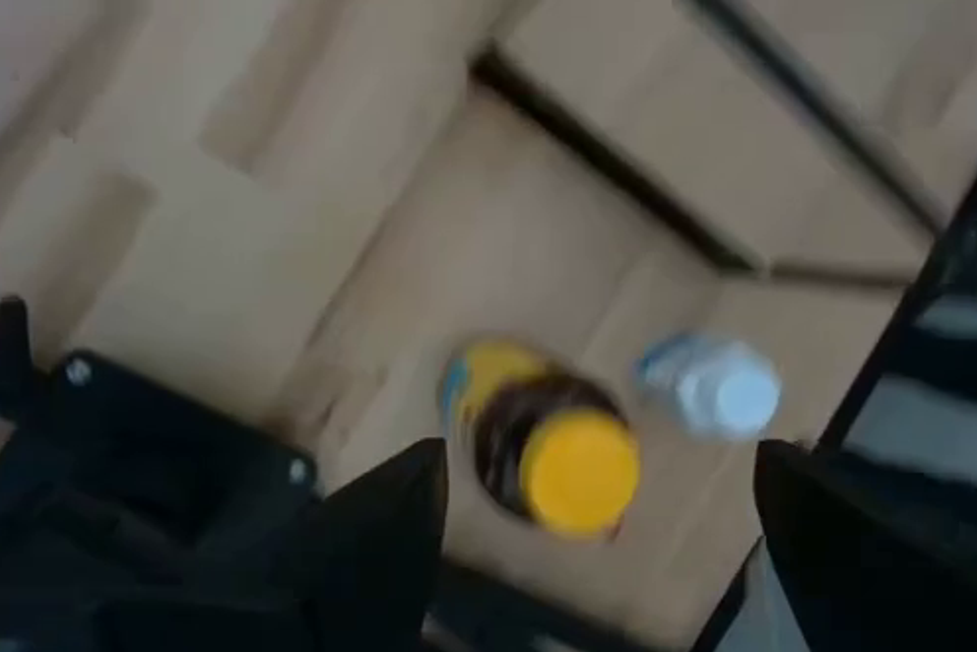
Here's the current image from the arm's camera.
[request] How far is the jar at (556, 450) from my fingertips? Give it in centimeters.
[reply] 14.1cm
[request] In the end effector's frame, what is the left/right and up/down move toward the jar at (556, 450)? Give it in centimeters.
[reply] left 0.8cm / down 6.2cm
